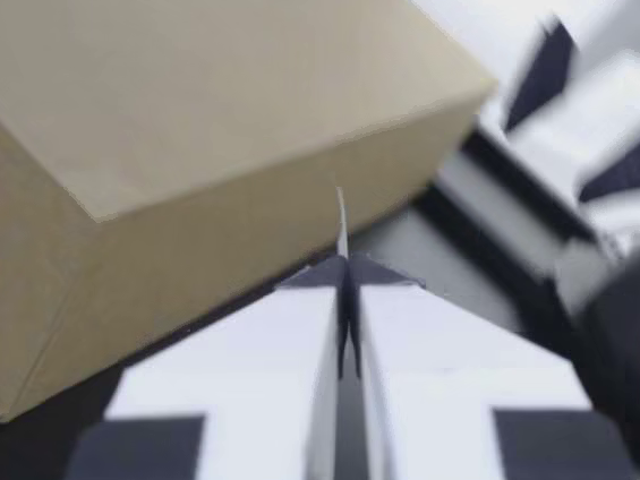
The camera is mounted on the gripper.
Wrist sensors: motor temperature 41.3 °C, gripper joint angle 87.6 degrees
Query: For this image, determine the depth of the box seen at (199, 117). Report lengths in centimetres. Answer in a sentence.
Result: From where the picture was taken, the box seen at (199, 117) is about 30.3 centimeters away.
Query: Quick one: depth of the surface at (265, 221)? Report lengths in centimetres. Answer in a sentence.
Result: The camera is separated from the surface at (265, 221) by 36.2 centimeters.
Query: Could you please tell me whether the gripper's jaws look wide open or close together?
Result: The gripper's jaws look close together.
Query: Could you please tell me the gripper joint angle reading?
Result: 87.6 degrees
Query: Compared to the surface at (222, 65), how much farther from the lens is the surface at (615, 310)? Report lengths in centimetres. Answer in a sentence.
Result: The depth of the surface at (615, 310) exceeds that of the surface at (222, 65) by 22.1 centimeters.
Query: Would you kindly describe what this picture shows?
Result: A close-up, blurry view shows white and dark gripper fingers in front of a large tan box-like object on a dark surface, with black and white parts at the right.
